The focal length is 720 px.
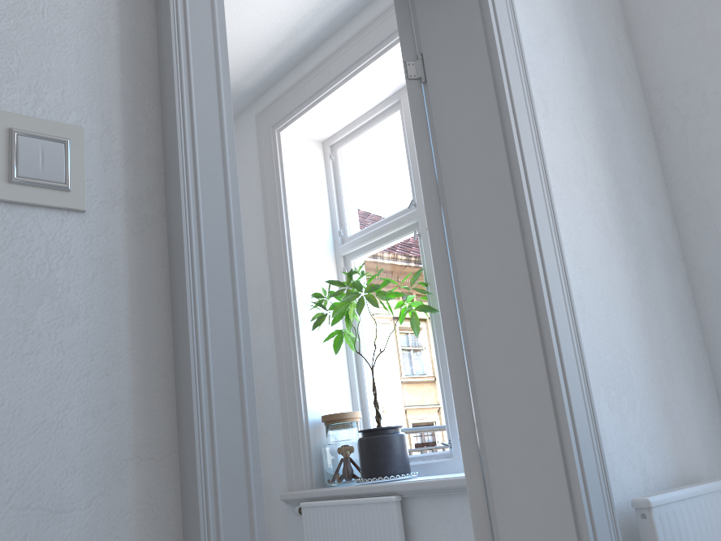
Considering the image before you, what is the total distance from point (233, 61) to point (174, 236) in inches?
115

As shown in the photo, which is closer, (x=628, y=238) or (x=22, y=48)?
(x=22, y=48)

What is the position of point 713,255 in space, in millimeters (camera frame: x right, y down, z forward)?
(1026, -44, 2101)

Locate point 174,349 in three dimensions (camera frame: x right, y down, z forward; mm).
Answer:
(-264, 113, 1022)

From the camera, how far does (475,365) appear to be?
5.55 feet

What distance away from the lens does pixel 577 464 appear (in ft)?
4.86

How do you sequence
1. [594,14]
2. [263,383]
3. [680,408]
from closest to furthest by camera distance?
1. [680,408]
2. [594,14]
3. [263,383]

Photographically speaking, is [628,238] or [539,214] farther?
[628,238]

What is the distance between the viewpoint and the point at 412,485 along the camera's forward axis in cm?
288

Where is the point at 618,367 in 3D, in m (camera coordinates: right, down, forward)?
(0.63, 0.24, 1.77)

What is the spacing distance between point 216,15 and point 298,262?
104 inches

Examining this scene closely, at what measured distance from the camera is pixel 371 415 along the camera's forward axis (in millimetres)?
3720

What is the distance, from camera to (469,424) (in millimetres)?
1683

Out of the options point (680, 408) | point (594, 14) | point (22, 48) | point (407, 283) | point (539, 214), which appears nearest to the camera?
point (22, 48)

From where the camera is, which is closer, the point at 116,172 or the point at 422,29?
the point at 116,172

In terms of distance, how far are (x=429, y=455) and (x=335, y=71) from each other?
192 centimetres

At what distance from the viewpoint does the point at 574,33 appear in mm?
2114

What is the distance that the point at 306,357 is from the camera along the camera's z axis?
144 inches

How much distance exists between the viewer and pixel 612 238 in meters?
1.93

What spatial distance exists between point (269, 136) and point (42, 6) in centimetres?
298

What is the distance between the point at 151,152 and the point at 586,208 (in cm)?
120

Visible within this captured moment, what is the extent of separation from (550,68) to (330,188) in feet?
7.26

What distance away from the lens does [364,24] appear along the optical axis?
3.45 metres
